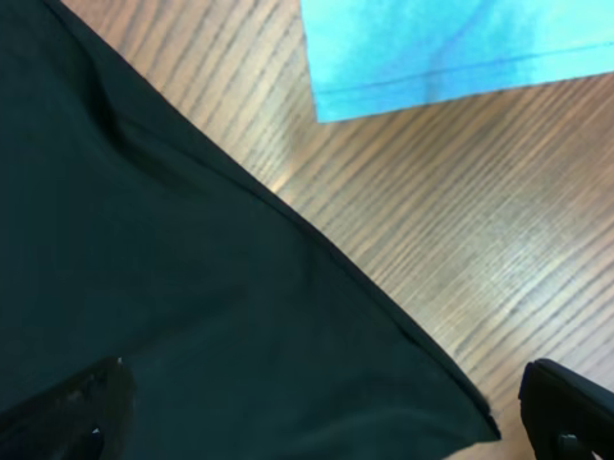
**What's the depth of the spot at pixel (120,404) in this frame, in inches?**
It's roughly 3.6 in from the lens.

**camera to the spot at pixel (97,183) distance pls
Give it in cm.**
Around 26.7 cm.

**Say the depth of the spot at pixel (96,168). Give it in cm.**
About 26.3 cm from the camera.

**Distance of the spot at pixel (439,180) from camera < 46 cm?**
yep

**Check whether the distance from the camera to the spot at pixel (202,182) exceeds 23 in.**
nope

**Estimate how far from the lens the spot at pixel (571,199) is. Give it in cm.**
The camera is 23.8 cm from the spot at pixel (571,199).

